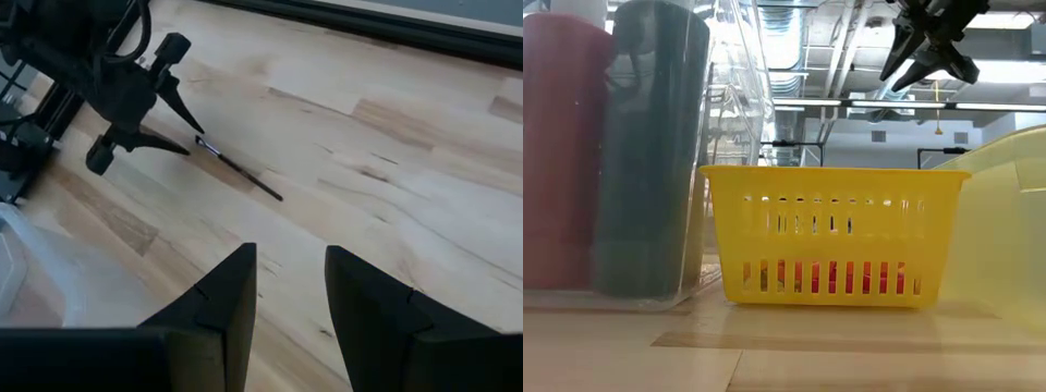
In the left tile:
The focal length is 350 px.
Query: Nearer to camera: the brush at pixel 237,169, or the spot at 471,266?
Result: the spot at 471,266
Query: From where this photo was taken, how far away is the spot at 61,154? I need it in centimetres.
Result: 57.0 cm
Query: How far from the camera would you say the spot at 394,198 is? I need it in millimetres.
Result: 340 mm
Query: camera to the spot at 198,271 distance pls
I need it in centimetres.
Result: 40.0 cm
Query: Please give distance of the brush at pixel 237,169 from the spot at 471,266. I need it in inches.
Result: 10.1 in
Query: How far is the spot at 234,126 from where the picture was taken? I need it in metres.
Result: 0.445 m
